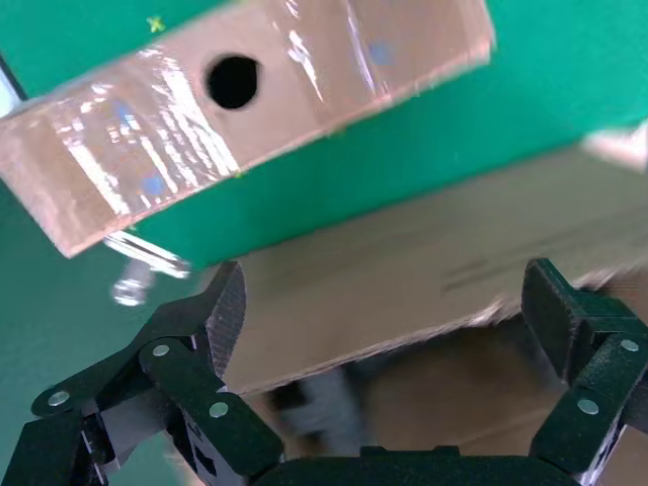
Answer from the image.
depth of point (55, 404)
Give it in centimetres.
About 9.1 centimetres

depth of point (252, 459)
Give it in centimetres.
About 7.4 centimetres

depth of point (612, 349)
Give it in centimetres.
About 9.4 centimetres

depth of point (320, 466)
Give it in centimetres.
About 7.2 centimetres

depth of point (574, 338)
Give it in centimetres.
About 11.1 centimetres

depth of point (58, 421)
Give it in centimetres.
About 8.5 centimetres

